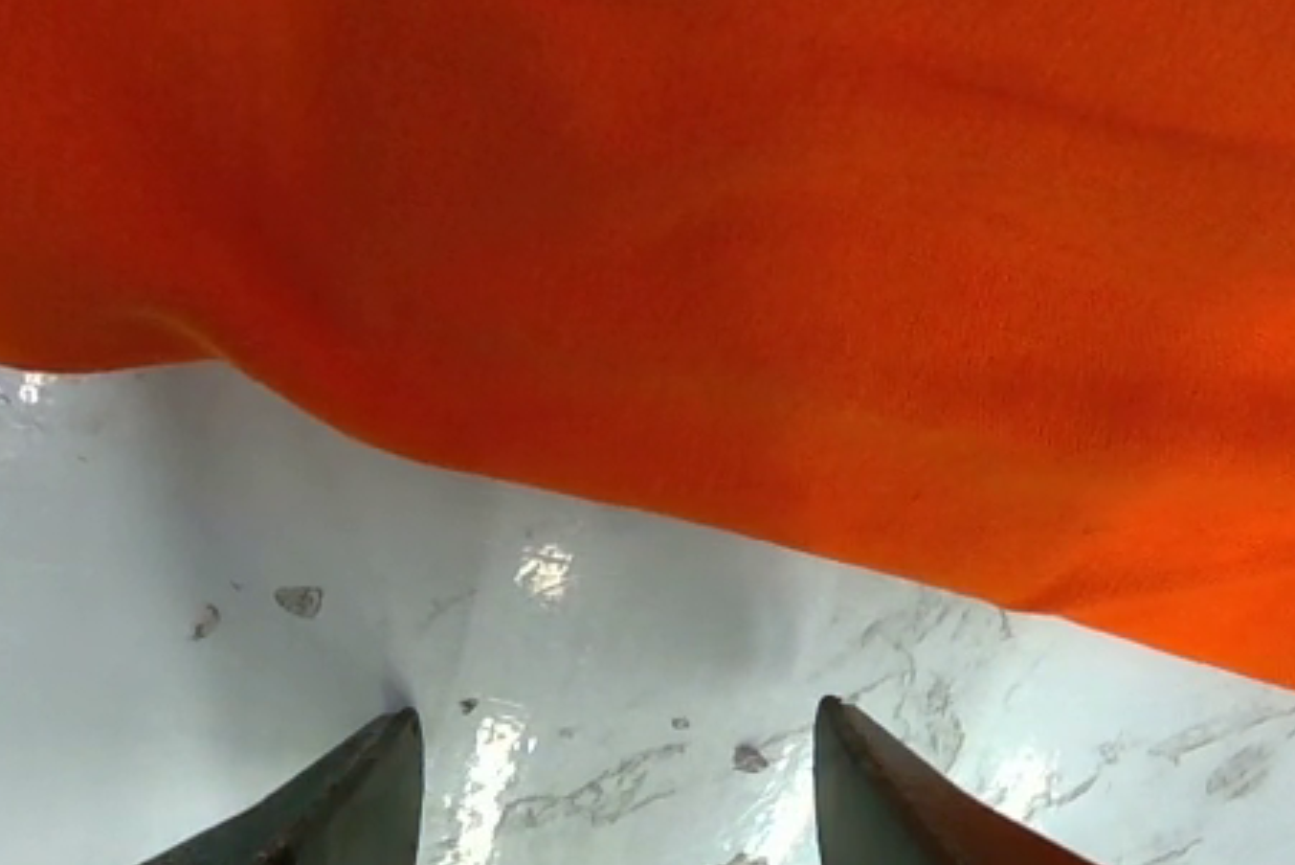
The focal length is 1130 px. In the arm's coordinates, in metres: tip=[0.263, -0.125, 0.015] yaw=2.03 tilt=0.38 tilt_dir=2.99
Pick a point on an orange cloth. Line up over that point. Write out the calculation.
Orange cloth: pixel (1040, 254)
Where the gripper would land: (601, 698)
Offset right in the picture ≈ 0.048 m
Offset up in the picture ≈ 0.060 m
Picture right, in the arm's axes = (cos(yaw), sin(yaw)) = (cos(2.03), sin(2.03)) = (-0.443, 0.896)
Picture up, in the arm's axes = (-sin(yaw), cos(yaw)) = (-0.896, -0.443)
Move = offset right * picture right + offset up * picture up = 0.048 * (-0.443, 0.896) + 0.060 * (-0.896, -0.443) = (-0.075, 0.016) m
New position = tip + move = (0.263, -0.125) + (-0.075, 0.016) = (0.188, -0.109) m
Distance to move = sqrt((-0.075)^2 + 0.016^2) = 0.077 m
Lined up already (within 0.02 m)? 0.077 >= 0.02, so no
